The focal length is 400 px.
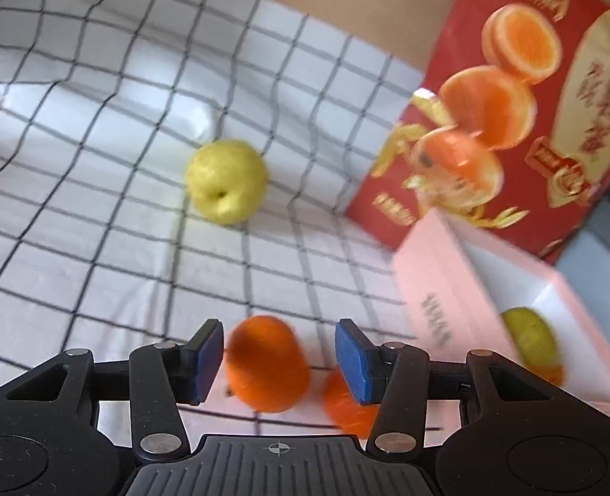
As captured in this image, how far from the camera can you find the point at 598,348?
297 millimetres

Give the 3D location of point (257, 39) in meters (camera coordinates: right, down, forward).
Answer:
(-0.042, -0.195, 0.335)

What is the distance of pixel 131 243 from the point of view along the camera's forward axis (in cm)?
22.9

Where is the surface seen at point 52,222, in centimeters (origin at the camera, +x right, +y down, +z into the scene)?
(-15.3, -1.4, 20.7)

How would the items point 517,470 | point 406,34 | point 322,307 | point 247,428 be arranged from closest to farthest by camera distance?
point 517,470
point 247,428
point 322,307
point 406,34

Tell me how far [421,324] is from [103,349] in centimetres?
21.5

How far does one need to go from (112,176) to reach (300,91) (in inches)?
7.85

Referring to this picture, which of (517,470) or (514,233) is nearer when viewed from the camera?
(517,470)

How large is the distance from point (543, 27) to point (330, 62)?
0.697 feet

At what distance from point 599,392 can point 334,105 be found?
38.6 centimetres

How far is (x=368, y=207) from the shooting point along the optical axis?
38.3 cm

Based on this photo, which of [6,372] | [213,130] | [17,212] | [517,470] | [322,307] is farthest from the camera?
[213,130]

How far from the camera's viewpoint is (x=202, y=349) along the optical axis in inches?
4.25

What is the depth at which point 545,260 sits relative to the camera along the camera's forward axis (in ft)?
1.26

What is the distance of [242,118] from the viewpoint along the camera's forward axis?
318 millimetres

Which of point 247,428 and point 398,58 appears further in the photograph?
point 398,58

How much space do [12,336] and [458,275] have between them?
26.8cm

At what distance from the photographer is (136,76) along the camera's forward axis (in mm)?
277

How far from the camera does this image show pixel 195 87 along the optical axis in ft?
0.96

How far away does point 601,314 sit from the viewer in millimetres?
354

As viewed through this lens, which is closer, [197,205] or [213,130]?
[197,205]

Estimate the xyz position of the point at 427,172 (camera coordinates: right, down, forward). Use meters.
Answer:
(0.113, -0.068, 0.347)

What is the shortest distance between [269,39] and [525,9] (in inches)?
9.55
